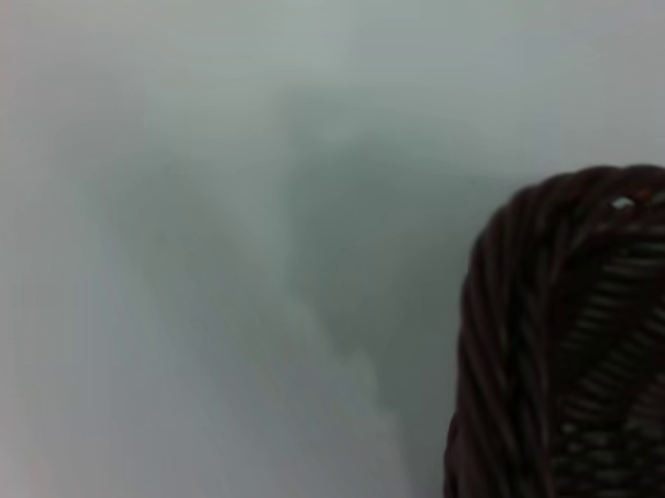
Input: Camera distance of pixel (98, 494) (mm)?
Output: 260
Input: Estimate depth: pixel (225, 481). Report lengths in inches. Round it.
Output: 10
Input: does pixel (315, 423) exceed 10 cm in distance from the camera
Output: yes
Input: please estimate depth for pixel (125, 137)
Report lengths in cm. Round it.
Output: 29
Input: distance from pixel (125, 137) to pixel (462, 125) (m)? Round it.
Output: 0.11
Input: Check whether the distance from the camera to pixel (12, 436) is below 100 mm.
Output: no
